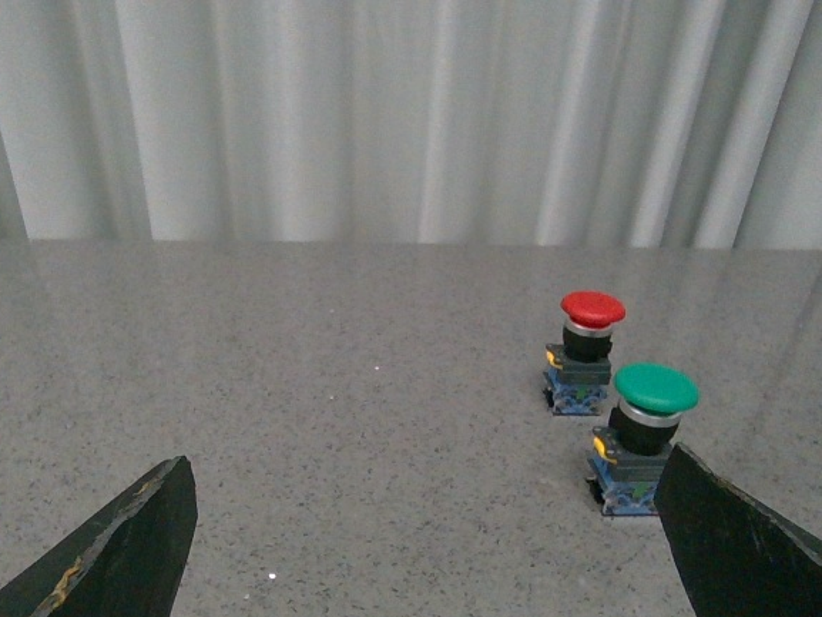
[request] Please report the left/right offset of the red button located at (583, 349) from the gripper. Report lengths in metres. A rough figure will do.
[reply] Right: 0.13 meters.
[request] How far forward of the tool tip is the green button located at (644, 435), along the tool axis? Report lengths in metres. A rough figure will do.
[reply] 0.14 meters.
[request] What left-right shift would put the TCP in line with the green button located at (644, 435)? Report lengths in metres. A rough figure will do.
[reply] Right: 0.13 meters.
